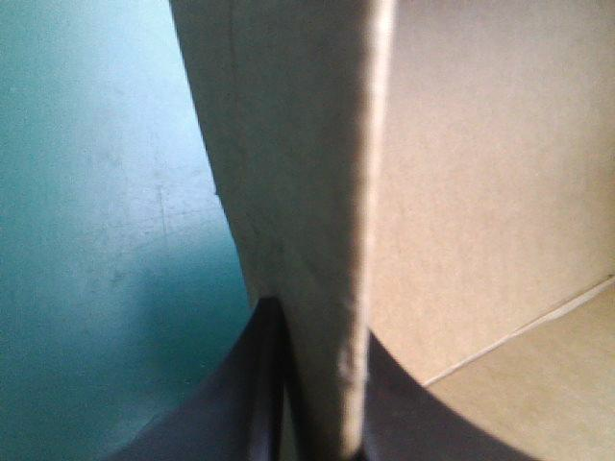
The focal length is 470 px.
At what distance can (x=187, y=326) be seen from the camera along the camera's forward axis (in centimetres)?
31.7

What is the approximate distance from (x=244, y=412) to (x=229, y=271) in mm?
270

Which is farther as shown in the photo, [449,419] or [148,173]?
[148,173]

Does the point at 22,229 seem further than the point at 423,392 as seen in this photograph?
Yes

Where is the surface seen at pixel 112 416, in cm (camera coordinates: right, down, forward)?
(-11.5, 12.7, 28.9)

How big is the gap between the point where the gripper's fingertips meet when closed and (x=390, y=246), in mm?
95

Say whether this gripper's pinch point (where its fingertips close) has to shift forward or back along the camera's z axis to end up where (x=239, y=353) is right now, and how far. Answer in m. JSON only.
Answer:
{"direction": "back", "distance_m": 0.032}

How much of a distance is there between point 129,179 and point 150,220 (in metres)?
0.032

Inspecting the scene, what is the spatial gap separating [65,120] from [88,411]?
18.6 centimetres

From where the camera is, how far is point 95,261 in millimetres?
306

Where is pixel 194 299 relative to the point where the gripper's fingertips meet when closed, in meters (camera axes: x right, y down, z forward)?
(-0.076, 0.031, 0.203)

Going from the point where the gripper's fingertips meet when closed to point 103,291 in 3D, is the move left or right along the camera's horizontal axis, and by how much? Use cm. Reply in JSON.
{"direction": "left", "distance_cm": 12.9}

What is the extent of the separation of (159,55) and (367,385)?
33.3 centimetres

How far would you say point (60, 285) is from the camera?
0.970ft

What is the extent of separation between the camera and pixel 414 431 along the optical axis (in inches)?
2.52

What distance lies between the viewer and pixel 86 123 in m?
0.325

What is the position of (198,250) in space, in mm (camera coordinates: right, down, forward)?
(-74, 30, 332)

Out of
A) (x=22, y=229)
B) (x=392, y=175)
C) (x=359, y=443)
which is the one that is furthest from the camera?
(x=22, y=229)

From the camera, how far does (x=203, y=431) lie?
64 mm

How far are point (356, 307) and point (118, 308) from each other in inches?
10.47

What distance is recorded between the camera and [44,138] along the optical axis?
313 millimetres

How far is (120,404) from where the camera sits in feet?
0.959

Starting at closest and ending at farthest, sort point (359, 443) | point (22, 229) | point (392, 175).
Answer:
1. point (359, 443)
2. point (392, 175)
3. point (22, 229)

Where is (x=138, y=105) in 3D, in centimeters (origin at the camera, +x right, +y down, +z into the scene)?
(-11.8, -7.3, 34.0)

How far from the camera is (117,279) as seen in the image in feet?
1.012

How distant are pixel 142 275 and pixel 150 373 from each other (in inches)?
2.44
